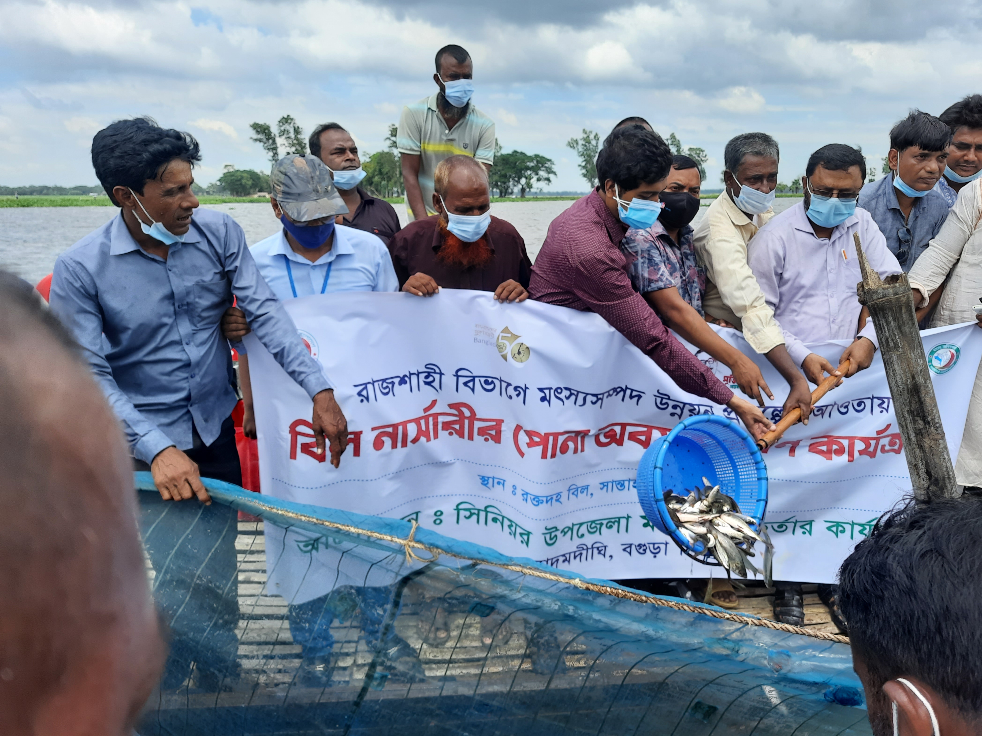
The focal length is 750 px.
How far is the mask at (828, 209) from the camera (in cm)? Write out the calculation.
Edges: (806, 210), (853, 214)
Actual span ≈ 12.9 cm
Span in pixels = √((853 − 806)² + (214 − 210)²) = 47 px
Depth = focal length × actual span / span in pixels = 750 × 12.9 / 47 = 205.9 cm
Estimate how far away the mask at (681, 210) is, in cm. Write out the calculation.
Edges: (659, 201), (700, 201)
Actual span ≈ 12.0 cm
Span in pixels = 700 − 659 = 41 px
Depth = focal length × actual span / span in pixels = 750 × 12.0 / 41 = 219.5 cm
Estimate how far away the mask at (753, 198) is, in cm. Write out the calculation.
Edges: (731, 198), (775, 198)
Actual span ≈ 12.7 cm
Span in pixels = 775 − 731 = 44 px
Depth = focal length × actual span / span in pixels = 750 × 12.7 / 44 = 216.5 cm
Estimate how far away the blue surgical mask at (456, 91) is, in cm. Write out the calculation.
Edges: (443, 91), (474, 91)
Actual span ≈ 11.5 cm
Span in pixels = 474 − 443 = 31 px
Depth = focal length × actual span / span in pixels = 750 × 11.5 / 31 = 278.2 cm
